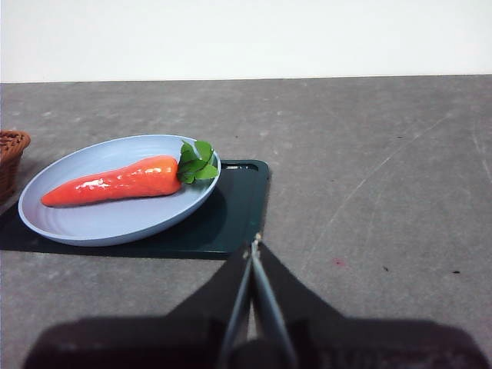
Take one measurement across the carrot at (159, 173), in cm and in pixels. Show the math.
True span: about 16.2 cm
Edges: (63, 206), (212, 156)
Span in pixels = sqrt((212 - 63)^2 + (206 - 156)^2) = 157 px
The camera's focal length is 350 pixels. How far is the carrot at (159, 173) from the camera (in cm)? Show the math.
Depth = focal length * true span / span in pixels = 350 * 16.2 / 157 = 36.1 cm
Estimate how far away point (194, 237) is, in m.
0.32
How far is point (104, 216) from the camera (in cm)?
34.6
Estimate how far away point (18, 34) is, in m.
0.75
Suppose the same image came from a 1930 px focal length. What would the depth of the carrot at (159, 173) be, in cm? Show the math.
Depth = focal length * true span / span in pixels = 1930 * 16.2 / 157 = 199.1 cm
